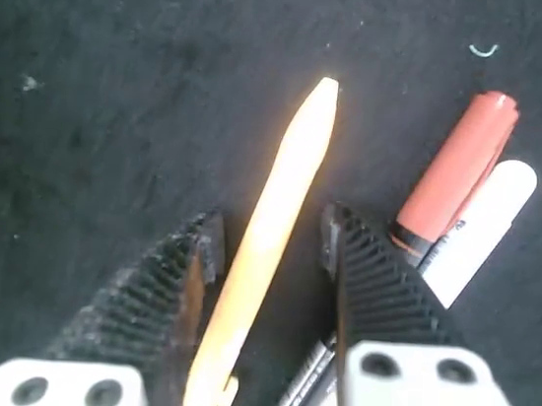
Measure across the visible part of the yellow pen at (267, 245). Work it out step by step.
True size ~ 1.1 cm
Endpoints: (242, 236), (283, 251)
Size in pixels = sqrt((283 - 242)**2 + (251 - 236)**2) = 44 px
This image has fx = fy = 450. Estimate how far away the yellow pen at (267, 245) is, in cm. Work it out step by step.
Depth = focal length * true size / size in pixels = 450 * 1.1 / 44 = 11.3 cm
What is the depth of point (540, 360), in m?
0.145
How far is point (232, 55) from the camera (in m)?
0.110
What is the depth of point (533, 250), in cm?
13.4
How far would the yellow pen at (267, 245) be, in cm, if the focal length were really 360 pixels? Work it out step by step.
Depth = focal length * true size / size in pixels = 360 * 1.1 / 44 = 9.0 cm
